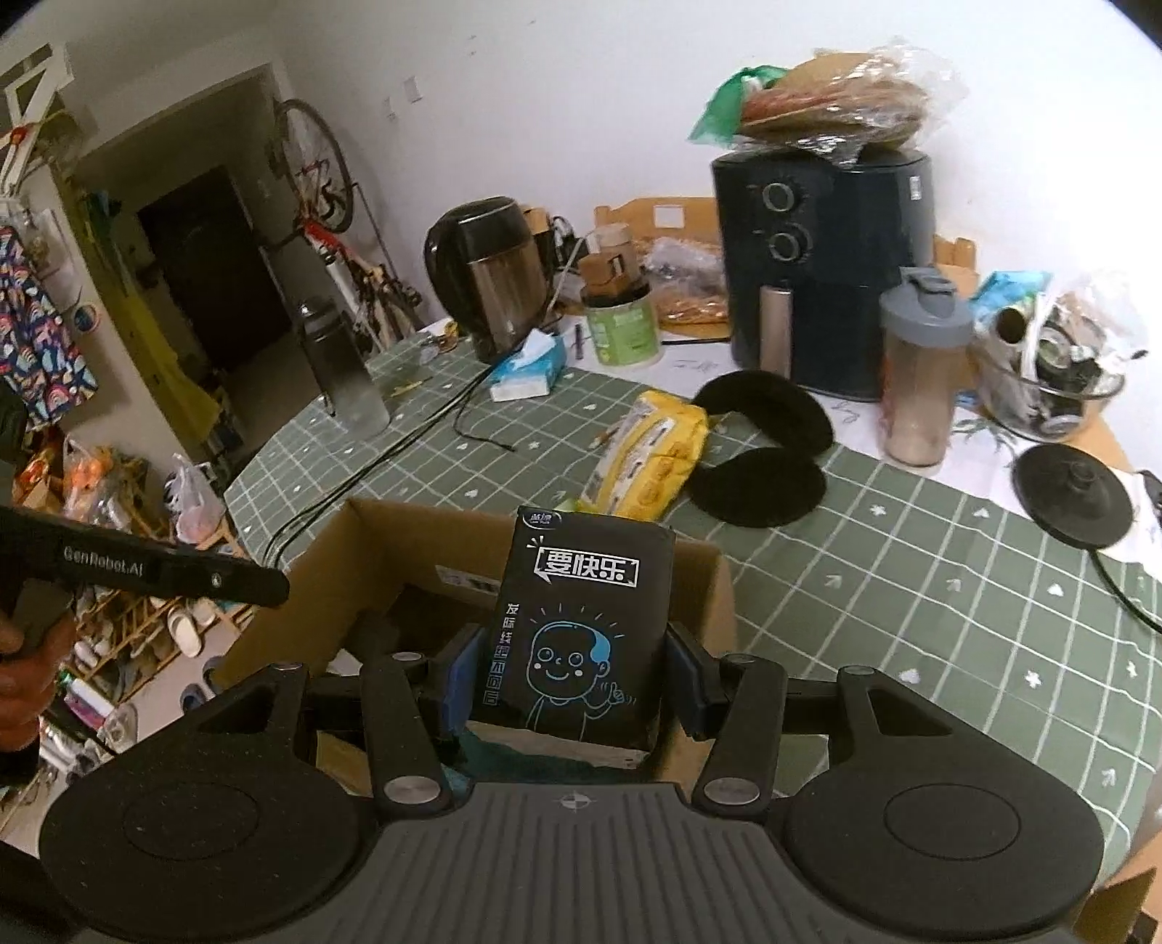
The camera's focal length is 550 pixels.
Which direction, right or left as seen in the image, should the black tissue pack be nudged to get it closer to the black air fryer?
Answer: right
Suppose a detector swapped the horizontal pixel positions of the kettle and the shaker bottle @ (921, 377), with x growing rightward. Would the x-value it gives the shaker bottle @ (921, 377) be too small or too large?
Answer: too small
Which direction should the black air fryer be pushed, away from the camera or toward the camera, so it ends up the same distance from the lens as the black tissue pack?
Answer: toward the camera
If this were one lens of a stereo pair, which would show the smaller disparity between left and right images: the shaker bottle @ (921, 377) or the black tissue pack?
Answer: the shaker bottle
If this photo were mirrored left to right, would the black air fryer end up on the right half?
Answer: no
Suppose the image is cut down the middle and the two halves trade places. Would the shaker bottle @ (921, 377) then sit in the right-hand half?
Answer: no
